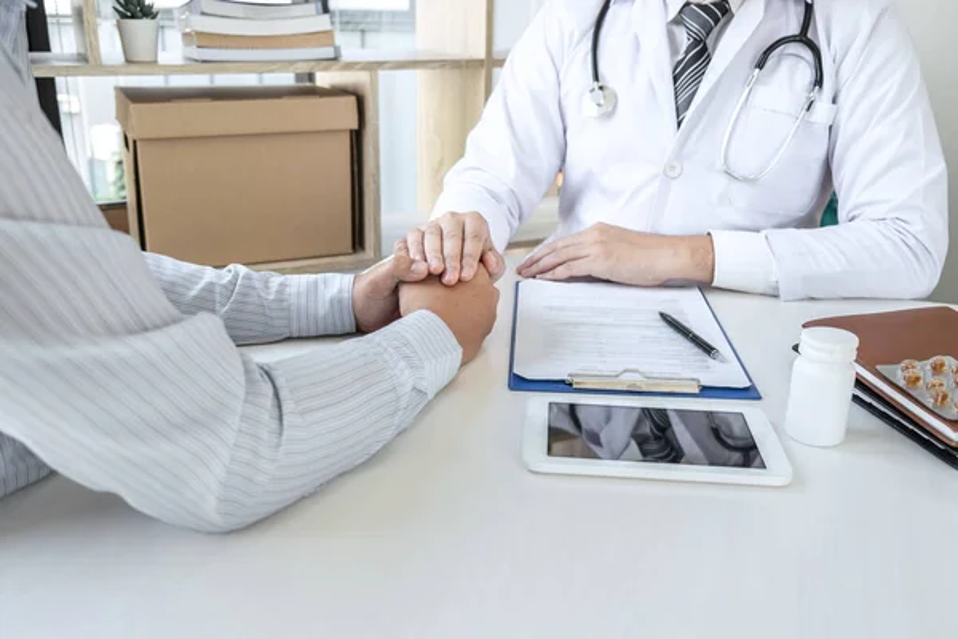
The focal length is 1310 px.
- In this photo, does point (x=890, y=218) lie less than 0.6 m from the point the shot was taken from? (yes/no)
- no
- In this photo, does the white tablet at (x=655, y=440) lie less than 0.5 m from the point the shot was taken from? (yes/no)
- no
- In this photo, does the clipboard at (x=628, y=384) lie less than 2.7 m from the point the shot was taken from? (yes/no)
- yes
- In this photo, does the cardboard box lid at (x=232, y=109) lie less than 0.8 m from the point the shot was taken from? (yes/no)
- no
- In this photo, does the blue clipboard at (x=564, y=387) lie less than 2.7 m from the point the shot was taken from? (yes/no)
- yes
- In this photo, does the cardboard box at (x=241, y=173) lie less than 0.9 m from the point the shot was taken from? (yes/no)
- no
